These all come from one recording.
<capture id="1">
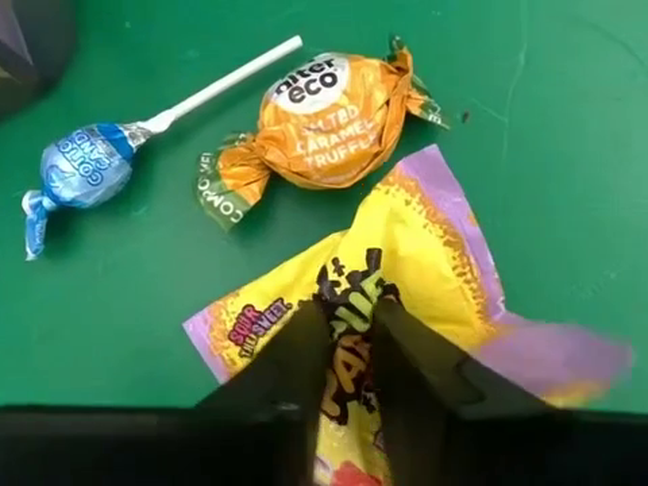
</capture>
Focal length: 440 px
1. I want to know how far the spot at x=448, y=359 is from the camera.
3 inches
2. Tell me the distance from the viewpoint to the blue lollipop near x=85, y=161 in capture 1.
4 inches
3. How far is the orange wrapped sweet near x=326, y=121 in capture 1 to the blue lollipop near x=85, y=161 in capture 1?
2 inches
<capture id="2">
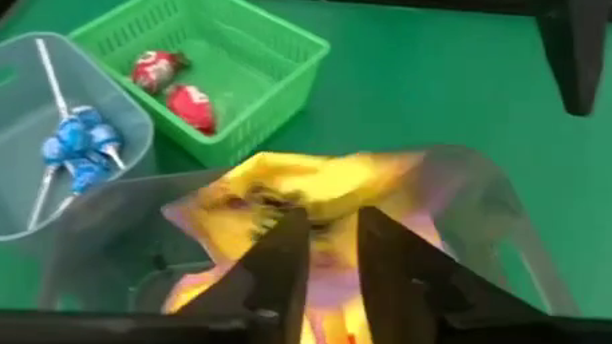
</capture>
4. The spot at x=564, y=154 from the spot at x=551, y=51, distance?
7 inches
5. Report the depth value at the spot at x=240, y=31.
13 inches
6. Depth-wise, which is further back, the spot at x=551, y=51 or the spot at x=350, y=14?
The spot at x=350, y=14
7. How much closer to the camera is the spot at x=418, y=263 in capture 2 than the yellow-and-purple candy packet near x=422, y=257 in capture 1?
1 inch
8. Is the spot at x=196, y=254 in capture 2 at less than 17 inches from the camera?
Yes
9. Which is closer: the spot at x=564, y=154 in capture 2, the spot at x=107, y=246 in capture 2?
The spot at x=107, y=246 in capture 2
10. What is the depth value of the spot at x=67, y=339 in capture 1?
4 inches
